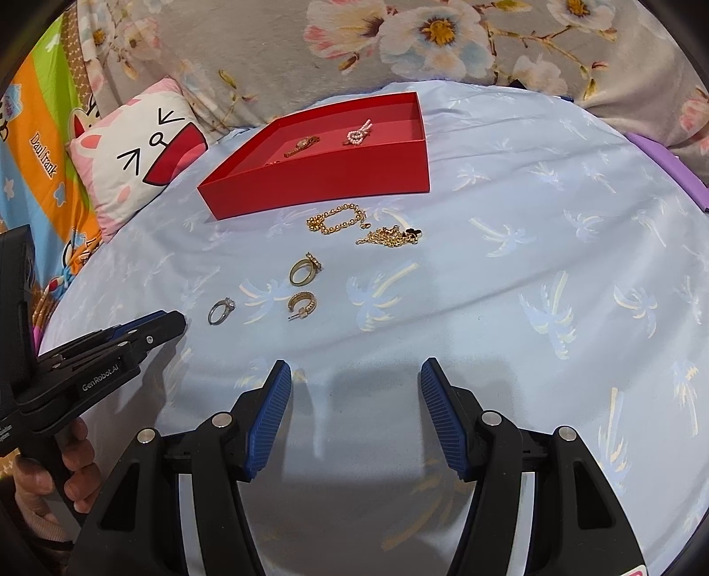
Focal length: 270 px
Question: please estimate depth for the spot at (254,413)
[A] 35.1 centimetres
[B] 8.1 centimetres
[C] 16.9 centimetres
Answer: [B]

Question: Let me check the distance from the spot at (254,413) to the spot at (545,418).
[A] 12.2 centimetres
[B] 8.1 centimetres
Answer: [A]

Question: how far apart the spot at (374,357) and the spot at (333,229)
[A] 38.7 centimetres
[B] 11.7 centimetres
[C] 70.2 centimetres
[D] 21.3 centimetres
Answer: [B]

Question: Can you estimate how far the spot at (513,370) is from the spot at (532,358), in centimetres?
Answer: 1.3 centimetres

